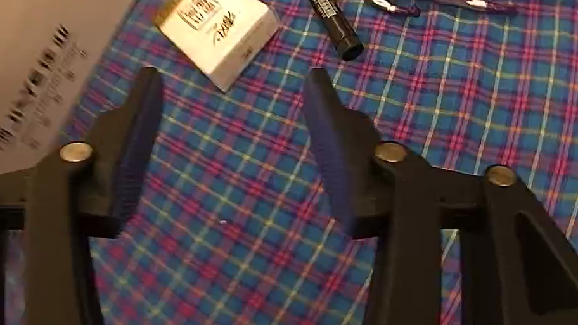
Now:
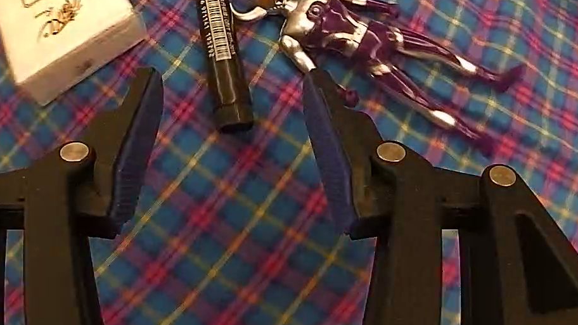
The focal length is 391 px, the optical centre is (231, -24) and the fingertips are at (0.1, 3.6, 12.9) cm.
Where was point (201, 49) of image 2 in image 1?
[317, 19]
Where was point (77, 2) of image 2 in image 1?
[231, 14]
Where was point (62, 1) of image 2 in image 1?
[221, 17]
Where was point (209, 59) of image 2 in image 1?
[323, 21]
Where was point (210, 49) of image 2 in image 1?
[321, 14]
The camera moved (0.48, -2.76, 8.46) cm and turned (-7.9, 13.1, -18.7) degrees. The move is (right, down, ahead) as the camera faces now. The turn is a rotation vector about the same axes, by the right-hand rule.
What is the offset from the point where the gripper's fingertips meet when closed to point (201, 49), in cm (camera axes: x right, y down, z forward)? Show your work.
In image 1: (317, 19)
Lens distortion: small
Corrected for the turn = (317, 19) rotated by (7.9, -13.1, 18.7) degrees = (218, -24)
Disparity in y = -24 - 49 = -73 px
Pixels from centre = -24 - (-24) = 0 px
Depth = (focal length * move down - pixels from centre * move ahead) / disparity = (391 * (-2.76) - 0 * 8.46) / (-73) = (-1079.16 - 0) / (-73) = -1079.16 / (-73) = 14.8 cm
Right of the camera = (x - centre x) * depth / focal length = (201 - 231) * 14.8 / 391 = -1.1 cm
Down from the camera = (y - centre y) * depth / focal length = (49 - (-24)) * 14.8 / 391 = 2.8 cm
From the fingertips = (right, down, depth) - fingertips = (-1.1, 2.8, 14.8) - (0.1, 3.6, 12.9) = (-1.2, -0.8, 1.9) cm
Between the fingers? no
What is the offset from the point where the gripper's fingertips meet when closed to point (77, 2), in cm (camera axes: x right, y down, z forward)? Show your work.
In image 1: (231, 14)
Lens distortion: too large to triangulate
Estimated depth ≈ 13.7 cm
Right of the camera ≈ -5.7 cm
Down from the camera ≈ 1.0 cm
From the fingertips = (right, down, depth) - fingertips = (-5.7, 1.0, 13.7) - (0.1, 3.6, 12.9) = (-5.8, -2.6, 0.8) cm
Between the fingers? no
